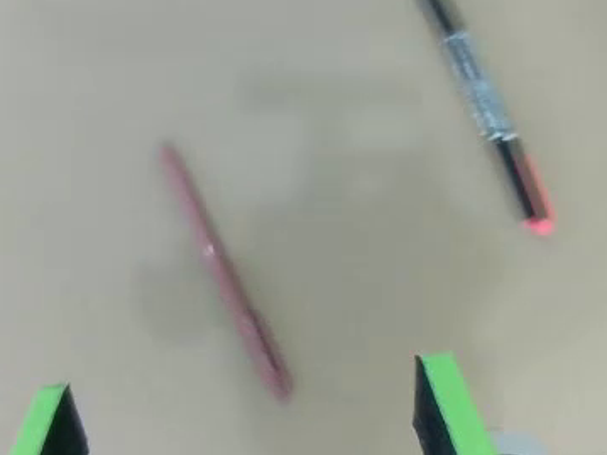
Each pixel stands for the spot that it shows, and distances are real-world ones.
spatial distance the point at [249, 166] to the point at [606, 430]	239 millimeters.
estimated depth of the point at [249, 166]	300 millimeters.
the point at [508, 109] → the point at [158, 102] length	176 millimeters.
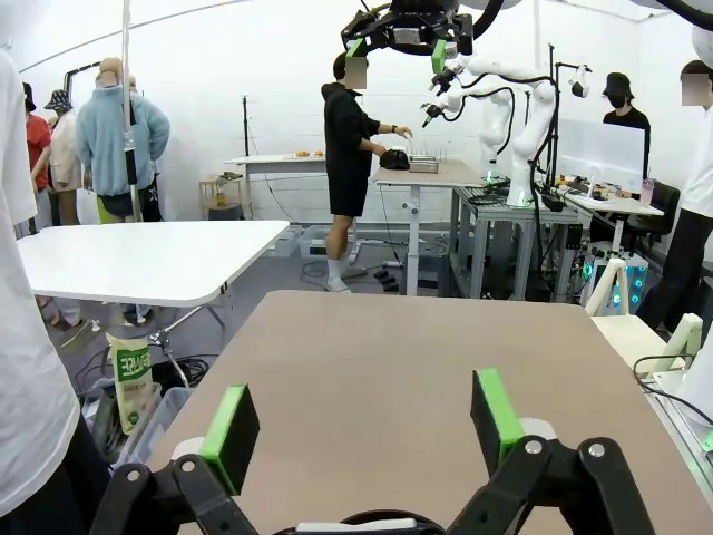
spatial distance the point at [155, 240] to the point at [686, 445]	1361 millimeters.
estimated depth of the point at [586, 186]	2191 millimeters.
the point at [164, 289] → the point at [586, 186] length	2374 millimeters.
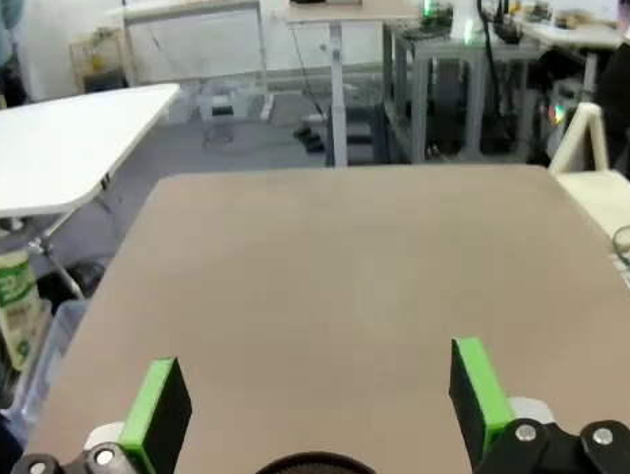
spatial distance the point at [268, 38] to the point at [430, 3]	1645 millimeters.
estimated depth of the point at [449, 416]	369 millimeters.
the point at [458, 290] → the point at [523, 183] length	261 millimeters.
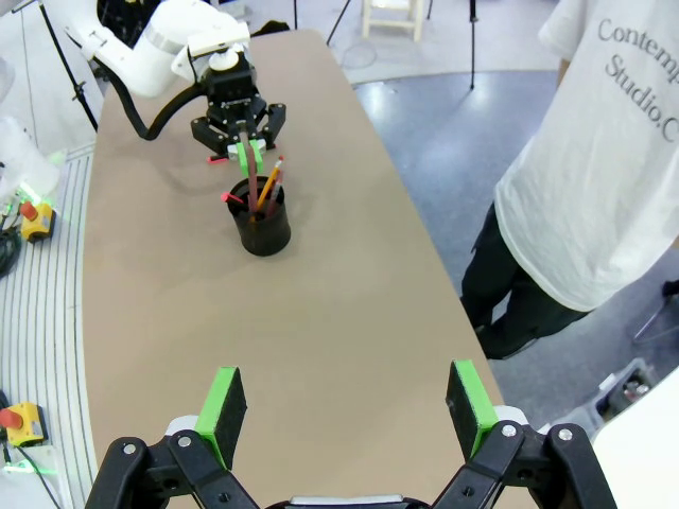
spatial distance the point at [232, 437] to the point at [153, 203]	636 millimeters.
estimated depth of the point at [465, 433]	109 millimeters.
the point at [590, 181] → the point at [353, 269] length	403 millimeters.
